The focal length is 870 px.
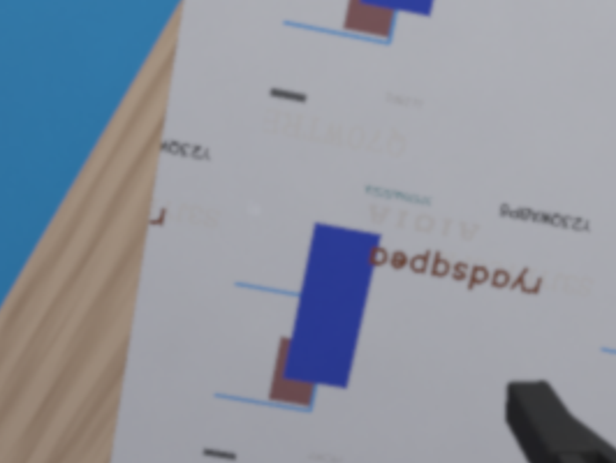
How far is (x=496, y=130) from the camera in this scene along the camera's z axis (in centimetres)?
20.8

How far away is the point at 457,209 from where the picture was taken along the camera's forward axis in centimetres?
21.3

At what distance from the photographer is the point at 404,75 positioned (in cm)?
20.4

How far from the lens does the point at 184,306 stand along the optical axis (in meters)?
0.217

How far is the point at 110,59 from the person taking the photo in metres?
0.202

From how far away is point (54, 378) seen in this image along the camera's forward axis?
22.1 centimetres

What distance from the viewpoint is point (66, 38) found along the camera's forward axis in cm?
20.1

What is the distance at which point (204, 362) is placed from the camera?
22.1 cm

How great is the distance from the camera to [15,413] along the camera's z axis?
0.731 feet
